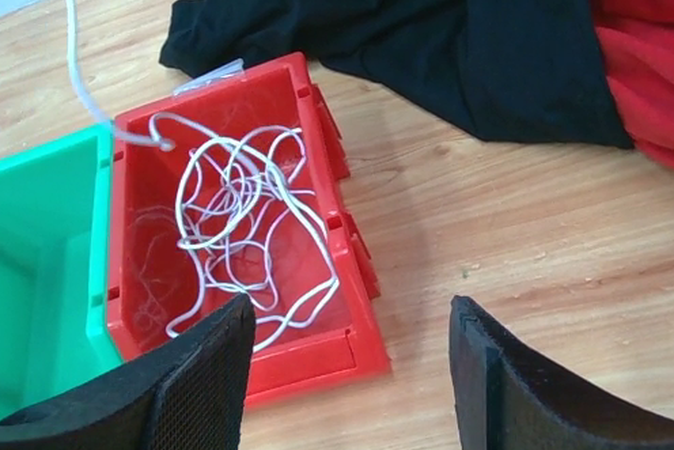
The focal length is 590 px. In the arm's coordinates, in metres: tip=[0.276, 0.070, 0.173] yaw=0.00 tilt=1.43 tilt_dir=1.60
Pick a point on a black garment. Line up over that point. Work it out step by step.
Black garment: pixel (435, 2)
Where the gripper would land: (450, 448)
Error right in the image ~ 0.014 m (measured in the arm's xy plane; from this camera angle, the point appears left of the landing spot)
Error up in the image ~ 0.294 m
Image right, in the arm's axes = (cos(yaw), sin(yaw)) = (cos(0.00), sin(0.00)) = (1.000, 0.000)
Image up, in the arm's axes = (-sin(yaw), cos(yaw)) = (0.000, 1.000)
Move = error right * image right + error up * image up = 0.014 * (1.000, 0.000) + 0.294 * (0.000, 1.000) = (0.014, 0.294) m
Goal = tip + move = (0.276, 0.070) + (0.014, 0.294) = (0.290, 0.364) m
Length of the move = sqrt(0.014**2 + 0.294**2) = 0.294 m
Lined up before moving (within 0.02 m)? 0.294 >= 0.02, so no
